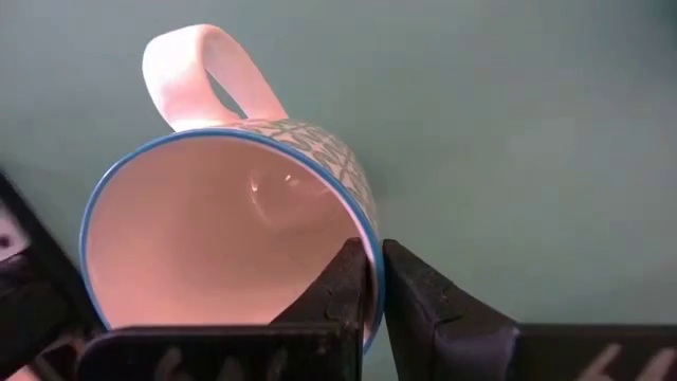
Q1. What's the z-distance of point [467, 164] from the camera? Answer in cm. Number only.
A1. 19.9

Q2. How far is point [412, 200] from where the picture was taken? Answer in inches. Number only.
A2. 8.2

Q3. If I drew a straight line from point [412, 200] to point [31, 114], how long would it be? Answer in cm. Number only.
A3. 24.3

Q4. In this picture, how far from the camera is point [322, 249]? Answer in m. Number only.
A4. 0.144

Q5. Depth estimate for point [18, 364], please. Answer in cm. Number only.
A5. 19.3

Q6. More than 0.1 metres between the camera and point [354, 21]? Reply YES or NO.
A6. YES.

